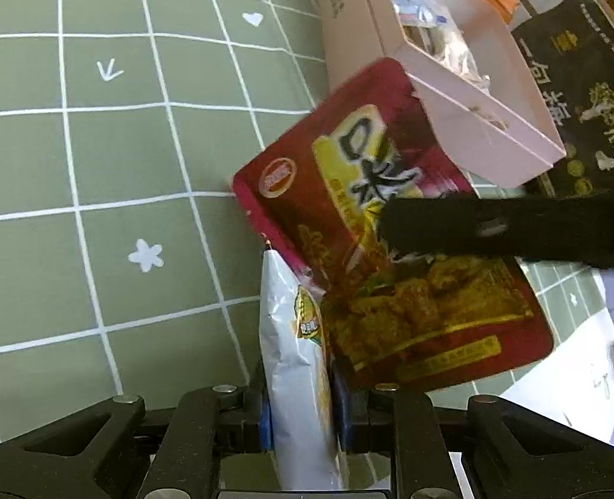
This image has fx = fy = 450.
> Say whether the point at (118, 293) sits closer to the lens than the point at (238, 65) does. Answer yes or no.
Yes.
> depth from camera for the green checked tablecloth at (25, 161)
Reply in plain English.
Maybe 0.155 m.
> the depth at the black printed bag? Reply in plain English.
I'd say 0.349 m.
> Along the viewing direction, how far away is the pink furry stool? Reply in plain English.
I can't spot any pink furry stool.
> Which sits further from the lens, the point at (423, 12) or the point at (113, 74)? Reply in plain English.
It would be the point at (423, 12).
> Locate a pink box and estimate the distance from the camera (metres).
(479, 126), 0.295 m
> Point to a silver-white snack packet.
(294, 337)
